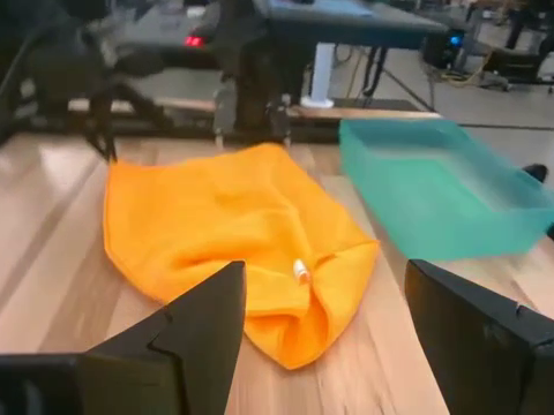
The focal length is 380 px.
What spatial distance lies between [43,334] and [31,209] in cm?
19.1

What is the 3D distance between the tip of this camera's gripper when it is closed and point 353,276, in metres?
0.248

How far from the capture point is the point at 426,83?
4.379 m

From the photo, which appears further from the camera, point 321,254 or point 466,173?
point 466,173

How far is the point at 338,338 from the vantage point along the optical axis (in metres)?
0.312

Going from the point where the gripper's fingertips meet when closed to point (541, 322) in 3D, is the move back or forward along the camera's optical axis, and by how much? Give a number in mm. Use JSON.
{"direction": "back", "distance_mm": 42}

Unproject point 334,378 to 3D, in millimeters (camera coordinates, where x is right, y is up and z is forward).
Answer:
(44, -131, 283)

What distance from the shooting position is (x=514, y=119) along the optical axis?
3.612 meters

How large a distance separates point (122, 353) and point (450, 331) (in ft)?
0.218

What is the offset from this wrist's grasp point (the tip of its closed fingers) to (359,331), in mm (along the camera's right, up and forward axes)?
(57, -88, 210)

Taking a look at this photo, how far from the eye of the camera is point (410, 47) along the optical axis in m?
0.979

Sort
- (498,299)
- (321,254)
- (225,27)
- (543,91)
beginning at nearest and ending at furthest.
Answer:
(498,299), (321,254), (225,27), (543,91)

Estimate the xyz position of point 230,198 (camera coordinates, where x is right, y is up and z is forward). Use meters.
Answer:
(-0.056, 0.010, 0.459)

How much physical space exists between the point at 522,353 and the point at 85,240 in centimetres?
41.2

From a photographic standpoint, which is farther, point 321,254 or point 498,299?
point 321,254

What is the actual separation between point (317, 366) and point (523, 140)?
367.4 centimetres

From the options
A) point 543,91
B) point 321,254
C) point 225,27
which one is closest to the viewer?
point 321,254

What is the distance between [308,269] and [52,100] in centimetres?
28.7

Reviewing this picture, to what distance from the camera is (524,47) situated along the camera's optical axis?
14.339ft

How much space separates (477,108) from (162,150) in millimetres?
3999

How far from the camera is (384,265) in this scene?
39.1 cm

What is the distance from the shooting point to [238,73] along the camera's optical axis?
0.566m

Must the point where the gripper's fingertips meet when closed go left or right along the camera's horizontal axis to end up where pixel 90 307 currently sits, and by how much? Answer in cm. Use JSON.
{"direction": "left", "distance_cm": 17.4}

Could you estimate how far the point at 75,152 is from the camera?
0.551m

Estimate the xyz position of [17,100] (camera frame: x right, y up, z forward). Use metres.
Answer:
(-0.234, 0.096, 0.344)

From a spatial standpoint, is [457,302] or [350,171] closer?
[457,302]

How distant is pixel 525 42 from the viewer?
438.3cm
